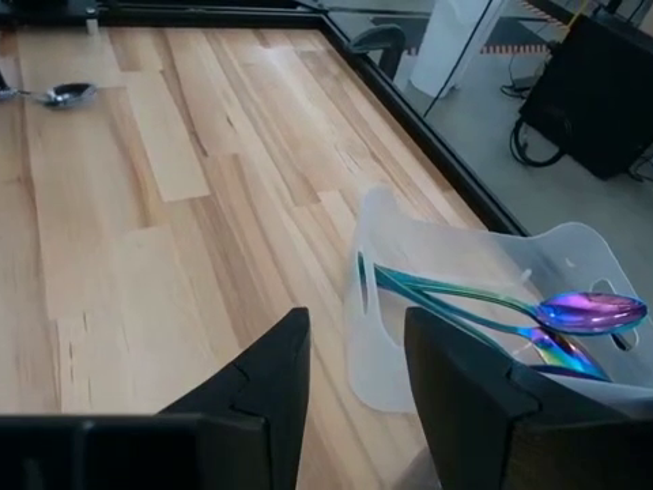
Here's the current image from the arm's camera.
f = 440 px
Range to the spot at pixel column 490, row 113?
I'd say 2.377 metres.
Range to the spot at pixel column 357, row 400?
I'd say 0.296 metres.
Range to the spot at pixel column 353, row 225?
I'd say 0.405 metres.
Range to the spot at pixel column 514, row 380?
I'd say 0.069 metres.
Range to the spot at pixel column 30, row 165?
I'd say 0.361 metres.
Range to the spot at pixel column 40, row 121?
I'd say 0.397 metres.
